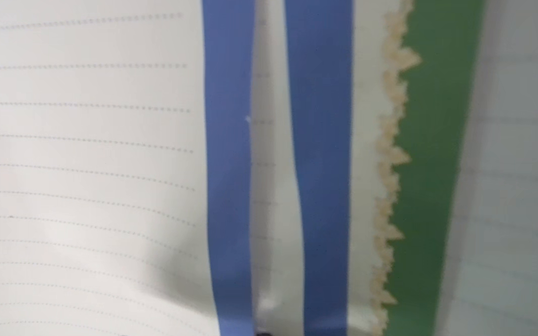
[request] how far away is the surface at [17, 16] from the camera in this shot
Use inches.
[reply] 2.7 in
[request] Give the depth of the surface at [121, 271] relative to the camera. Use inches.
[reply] 4.0 in
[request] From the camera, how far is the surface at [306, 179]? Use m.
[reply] 0.079 m
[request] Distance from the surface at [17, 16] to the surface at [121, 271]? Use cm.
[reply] 7.4 cm
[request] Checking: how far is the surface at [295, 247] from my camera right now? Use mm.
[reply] 87 mm
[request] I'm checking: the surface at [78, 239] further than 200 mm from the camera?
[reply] no
